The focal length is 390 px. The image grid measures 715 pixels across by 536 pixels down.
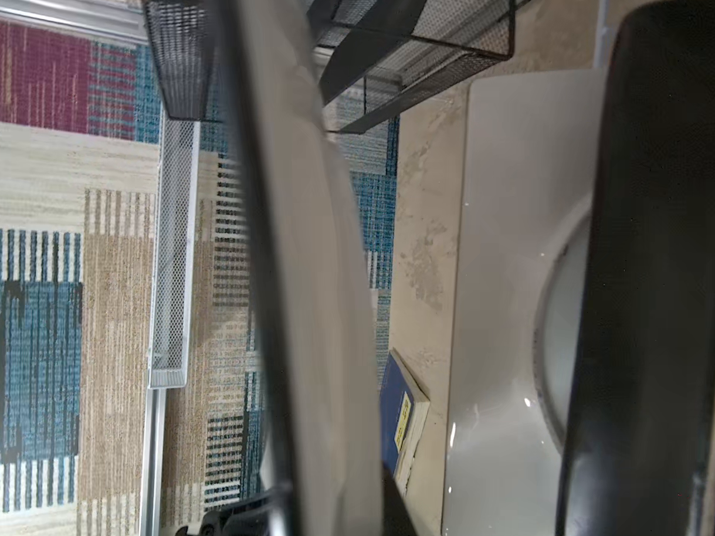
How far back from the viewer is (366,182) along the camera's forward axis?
2.499 ft

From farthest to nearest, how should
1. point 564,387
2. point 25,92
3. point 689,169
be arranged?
point 25,92 → point 564,387 → point 689,169

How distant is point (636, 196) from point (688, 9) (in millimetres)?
56

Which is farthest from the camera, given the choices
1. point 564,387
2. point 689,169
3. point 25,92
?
point 25,92

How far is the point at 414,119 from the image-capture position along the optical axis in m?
0.656

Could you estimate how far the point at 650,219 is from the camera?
0.417 ft

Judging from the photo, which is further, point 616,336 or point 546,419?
point 546,419

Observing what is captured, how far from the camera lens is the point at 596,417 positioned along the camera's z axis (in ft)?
0.448

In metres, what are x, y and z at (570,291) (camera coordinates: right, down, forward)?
(0.086, 0.009, 0.165)

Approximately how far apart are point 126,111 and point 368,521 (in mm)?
699

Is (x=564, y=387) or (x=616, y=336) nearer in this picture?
(x=616, y=336)

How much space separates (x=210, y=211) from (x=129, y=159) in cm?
14.2

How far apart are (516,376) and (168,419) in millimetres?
645

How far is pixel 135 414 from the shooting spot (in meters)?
0.636

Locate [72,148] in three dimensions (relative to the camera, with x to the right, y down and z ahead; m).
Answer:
(-0.430, -0.168, 0.577)

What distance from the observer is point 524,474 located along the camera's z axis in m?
0.181

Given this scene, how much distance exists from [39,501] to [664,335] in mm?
807

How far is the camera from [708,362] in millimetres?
123

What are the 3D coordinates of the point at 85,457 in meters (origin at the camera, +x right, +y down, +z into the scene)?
(-0.429, 0.280, 0.611)

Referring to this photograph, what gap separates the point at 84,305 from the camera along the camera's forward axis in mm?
597

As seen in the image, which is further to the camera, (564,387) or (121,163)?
(121,163)

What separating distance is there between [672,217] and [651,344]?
0.037 metres

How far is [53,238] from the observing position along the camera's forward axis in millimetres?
575
